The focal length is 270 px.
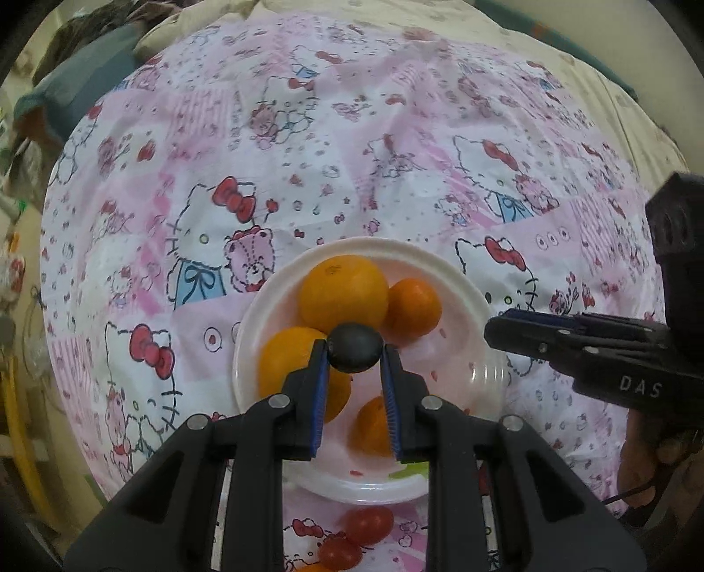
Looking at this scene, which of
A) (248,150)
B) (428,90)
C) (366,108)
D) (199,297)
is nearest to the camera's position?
(199,297)

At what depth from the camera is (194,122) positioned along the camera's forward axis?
258 mm

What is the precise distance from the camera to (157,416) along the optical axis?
139mm

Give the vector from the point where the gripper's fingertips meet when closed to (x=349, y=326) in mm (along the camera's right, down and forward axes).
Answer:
(-2, -15, -10)

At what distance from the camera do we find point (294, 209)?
22.9 centimetres

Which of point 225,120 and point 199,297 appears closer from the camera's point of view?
point 199,297

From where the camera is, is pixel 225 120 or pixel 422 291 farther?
pixel 225 120

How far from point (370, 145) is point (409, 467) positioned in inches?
11.35

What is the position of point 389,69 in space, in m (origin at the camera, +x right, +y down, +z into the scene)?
(0.053, -0.319, 0.312)

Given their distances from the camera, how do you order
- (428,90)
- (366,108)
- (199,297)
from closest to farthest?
(199,297) < (366,108) < (428,90)

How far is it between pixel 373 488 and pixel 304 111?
38.6 cm

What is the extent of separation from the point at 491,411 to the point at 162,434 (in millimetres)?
239

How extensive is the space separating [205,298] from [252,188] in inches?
4.50

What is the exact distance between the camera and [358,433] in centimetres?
15.7

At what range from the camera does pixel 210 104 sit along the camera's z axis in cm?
27.2

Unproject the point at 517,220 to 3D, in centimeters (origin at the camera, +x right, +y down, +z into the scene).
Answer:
(17.6, -6.7, 24.9)

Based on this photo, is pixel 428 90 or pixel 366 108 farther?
pixel 428 90

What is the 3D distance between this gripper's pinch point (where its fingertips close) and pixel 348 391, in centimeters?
3.8

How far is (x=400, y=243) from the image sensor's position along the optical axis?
216mm

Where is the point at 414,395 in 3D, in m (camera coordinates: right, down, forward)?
(0.020, 0.038, 0.083)

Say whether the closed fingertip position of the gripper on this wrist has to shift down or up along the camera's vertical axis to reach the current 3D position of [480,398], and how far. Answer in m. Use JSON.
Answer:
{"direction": "down", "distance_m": 0.053}

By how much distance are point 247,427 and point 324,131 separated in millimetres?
290

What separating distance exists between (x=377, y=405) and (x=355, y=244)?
121mm

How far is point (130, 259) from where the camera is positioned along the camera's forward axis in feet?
0.600

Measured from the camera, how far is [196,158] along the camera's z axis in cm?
25.5

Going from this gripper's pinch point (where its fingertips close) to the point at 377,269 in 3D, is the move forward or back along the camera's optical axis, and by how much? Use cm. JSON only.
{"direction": "forward", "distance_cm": 5.5}

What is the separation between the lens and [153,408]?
0.457ft
